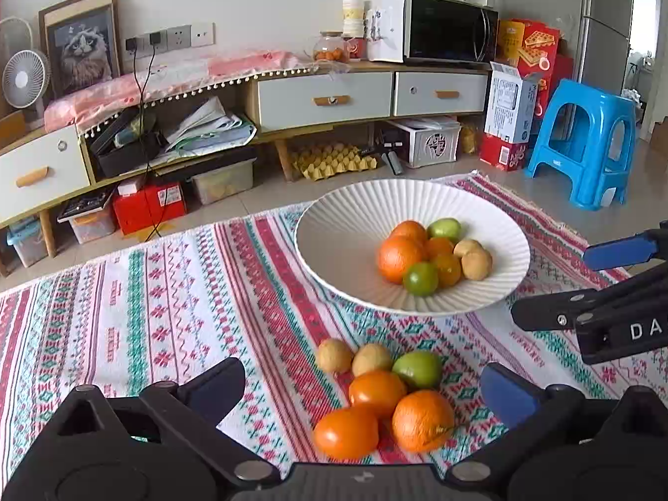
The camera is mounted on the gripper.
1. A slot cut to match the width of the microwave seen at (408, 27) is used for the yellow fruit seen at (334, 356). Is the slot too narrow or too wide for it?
too wide
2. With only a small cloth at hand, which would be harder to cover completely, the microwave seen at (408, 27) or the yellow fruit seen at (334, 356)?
the microwave
